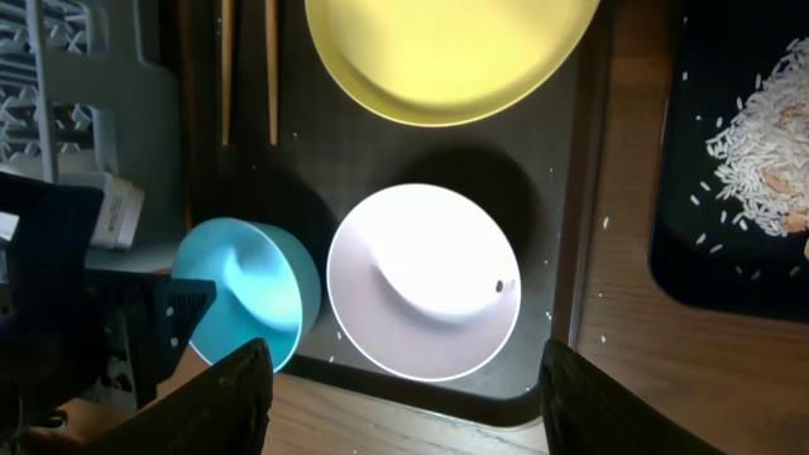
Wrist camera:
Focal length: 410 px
- L/R offset to the white bowl seen at (422,273) from the tips (meters)?
= right: 0.014
- how far forward along the approach axis is the light blue bowl seen at (245,254) relative to the finger tips
Use meters. Just the number.
= 0.226
- Please report the left/right offset of the light blue bowl seen at (245,254) from the gripper. Use meters.
= left: 0.130
